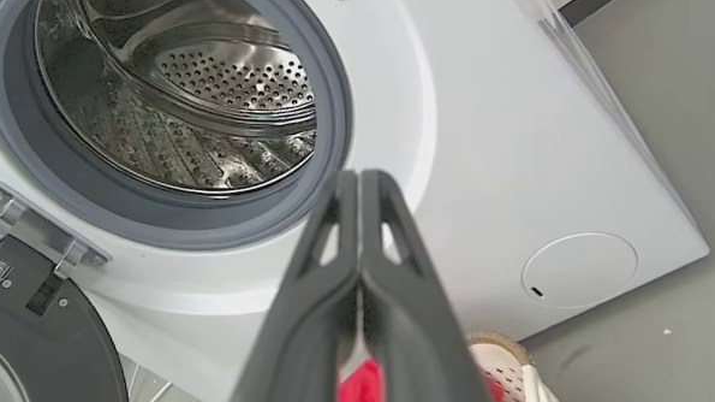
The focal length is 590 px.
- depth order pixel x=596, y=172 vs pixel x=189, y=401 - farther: pixel x=189, y=401
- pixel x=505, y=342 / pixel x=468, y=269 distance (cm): 9
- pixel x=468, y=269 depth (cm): 61
